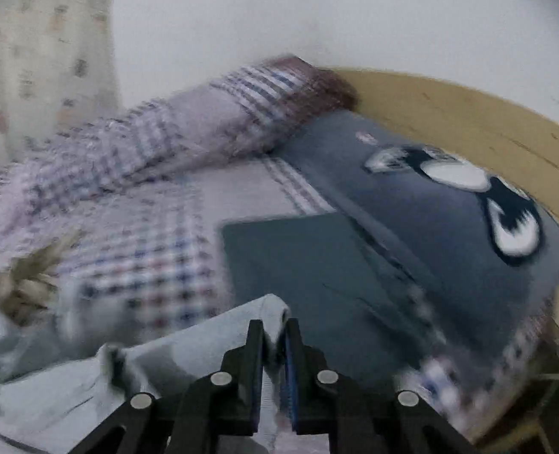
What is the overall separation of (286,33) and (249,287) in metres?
1.35

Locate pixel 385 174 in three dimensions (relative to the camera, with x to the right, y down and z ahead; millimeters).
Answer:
(231, -119, 539)

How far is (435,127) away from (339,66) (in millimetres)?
691

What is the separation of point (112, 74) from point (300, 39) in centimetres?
97.3

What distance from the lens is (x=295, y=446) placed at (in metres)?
0.22

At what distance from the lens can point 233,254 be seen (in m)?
0.46

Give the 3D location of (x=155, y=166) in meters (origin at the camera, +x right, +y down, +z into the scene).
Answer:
(-0.412, -0.213, 0.804)

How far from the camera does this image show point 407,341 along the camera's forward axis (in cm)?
30.0

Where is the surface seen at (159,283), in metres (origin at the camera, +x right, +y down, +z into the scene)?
(-0.232, 0.105, 0.466)

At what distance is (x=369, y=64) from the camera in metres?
0.90

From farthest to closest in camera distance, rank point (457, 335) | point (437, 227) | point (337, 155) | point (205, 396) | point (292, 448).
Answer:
point (337, 155)
point (437, 227)
point (457, 335)
point (292, 448)
point (205, 396)

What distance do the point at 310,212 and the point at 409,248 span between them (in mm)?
299

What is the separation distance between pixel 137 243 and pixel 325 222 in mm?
434

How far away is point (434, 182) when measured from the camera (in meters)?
0.42

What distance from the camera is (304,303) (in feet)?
1.20

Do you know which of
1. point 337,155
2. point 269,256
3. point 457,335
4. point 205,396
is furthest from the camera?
point 337,155

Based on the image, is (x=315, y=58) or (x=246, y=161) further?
(x=315, y=58)

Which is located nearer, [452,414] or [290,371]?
[290,371]

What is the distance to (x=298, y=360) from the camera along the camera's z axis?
0.274ft

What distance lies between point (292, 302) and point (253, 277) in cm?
8.1

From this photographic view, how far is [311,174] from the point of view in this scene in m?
0.83

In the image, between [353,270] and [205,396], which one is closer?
[205,396]

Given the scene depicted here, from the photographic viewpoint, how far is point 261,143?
0.94m
